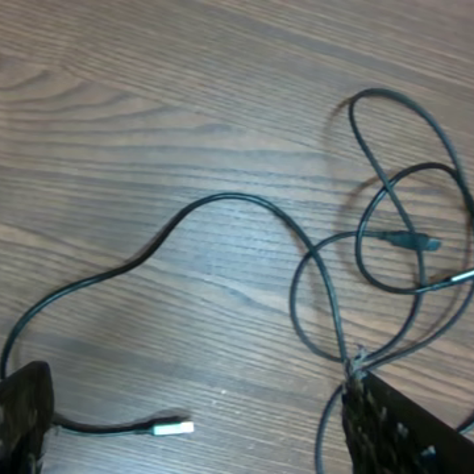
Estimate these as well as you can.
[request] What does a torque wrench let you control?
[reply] How tightly a fastener is turned
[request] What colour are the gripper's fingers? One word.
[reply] Black
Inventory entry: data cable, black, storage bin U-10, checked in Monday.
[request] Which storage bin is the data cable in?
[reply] Bin U-10
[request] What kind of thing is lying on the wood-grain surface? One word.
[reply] Cables
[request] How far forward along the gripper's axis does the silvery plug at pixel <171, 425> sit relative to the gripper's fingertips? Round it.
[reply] I'd say 15 centimetres.
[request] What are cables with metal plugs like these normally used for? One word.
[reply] Connecting
